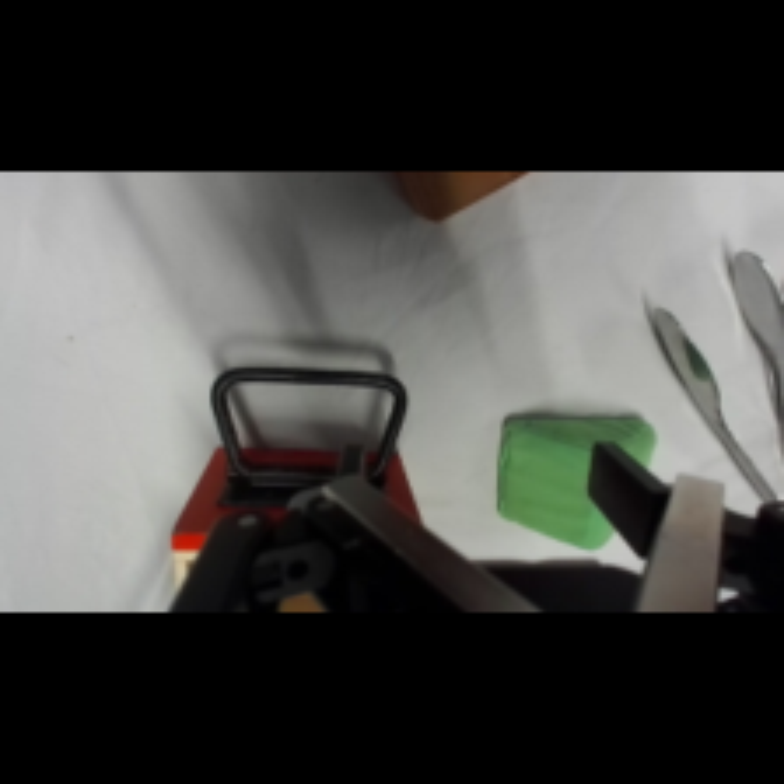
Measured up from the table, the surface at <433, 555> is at 0.181 metres.
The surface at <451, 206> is 0.036 metres above the table.
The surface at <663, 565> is 0.189 metres above the table.
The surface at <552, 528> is 0.034 metres above the table.
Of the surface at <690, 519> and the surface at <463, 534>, the surface at <690, 519> is higher.
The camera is 0.241 metres above the table.
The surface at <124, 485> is 0.000 metres above the table.
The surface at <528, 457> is 0.019 metres above the table.
